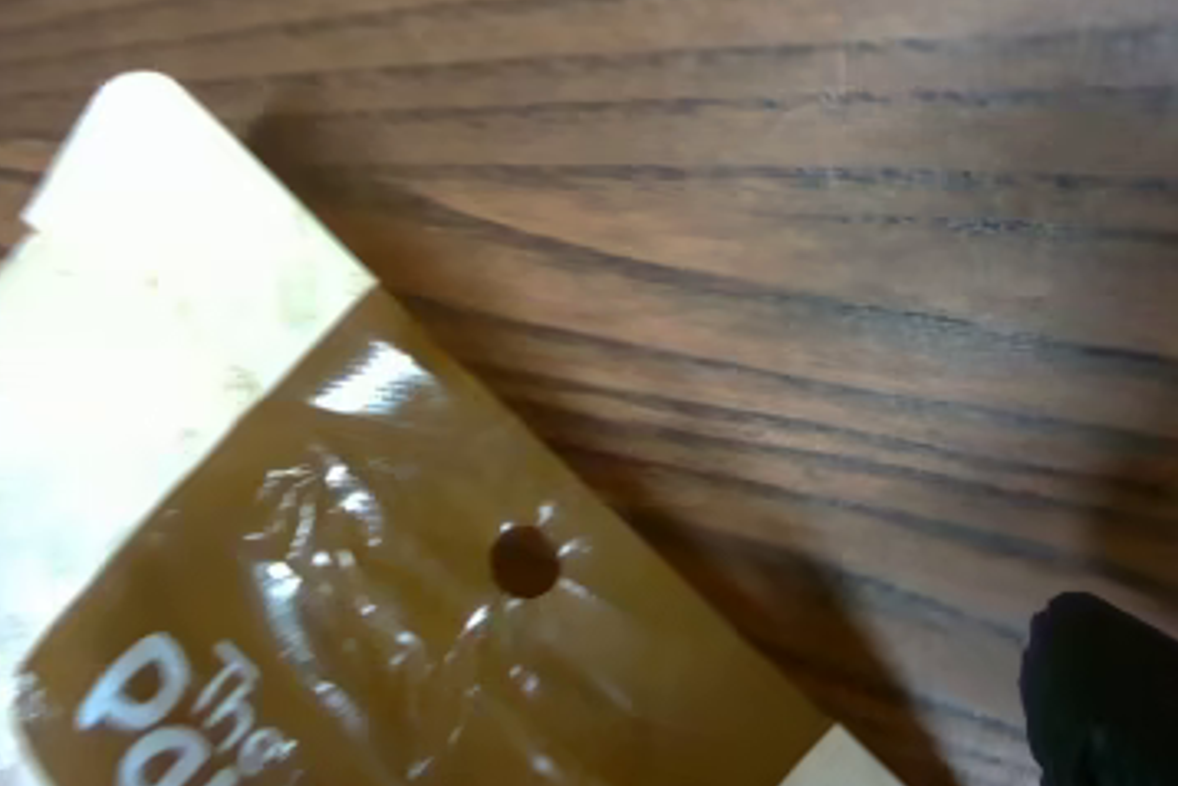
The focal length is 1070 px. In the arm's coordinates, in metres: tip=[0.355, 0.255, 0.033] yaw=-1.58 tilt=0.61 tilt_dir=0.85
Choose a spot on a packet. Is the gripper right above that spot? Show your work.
Packet: at (333, 639)
Where the gripper would land: (599, 579)
Error right in the image ~ -0.025 m
Error up in the image ~ -0.007 m
Image right, in the arm's axes = (cos(yaw), sin(yaw)) = (cos(-1.58), sin(-1.58)) = (-0.009, -1.000)
Image up, in the arm's axes = (-sin(yaw), cos(yaw)) = (1.000, -0.009)
Move = error right * image right + error up * image up = -0.025 * (-0.009, -1.000) + (-0.007) * (1.000, -0.009) = (-0.007, 0.025) m
Goal = tip + move = (0.355, 0.255) + (-0.007, 0.025) = (0.348, 0.280) m
Length of the move = sqrt((-0.007)**2 + 0.025**2) = 0.026 m
Lined up (within 0.02 m)? 0.026 >= 0.02, so no
